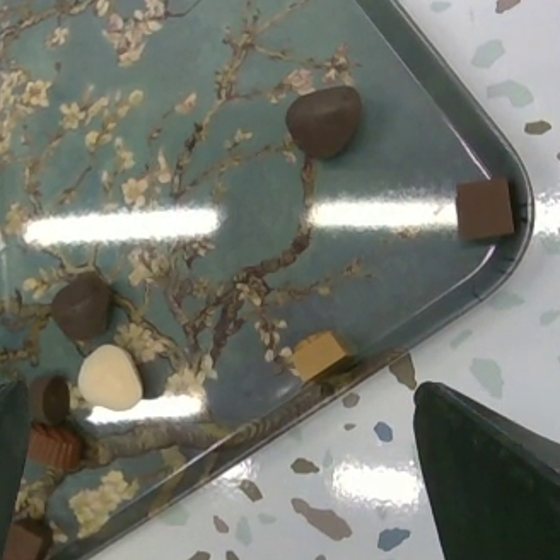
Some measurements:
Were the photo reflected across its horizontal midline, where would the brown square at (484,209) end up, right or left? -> right
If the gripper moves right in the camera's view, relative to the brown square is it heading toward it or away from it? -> toward it
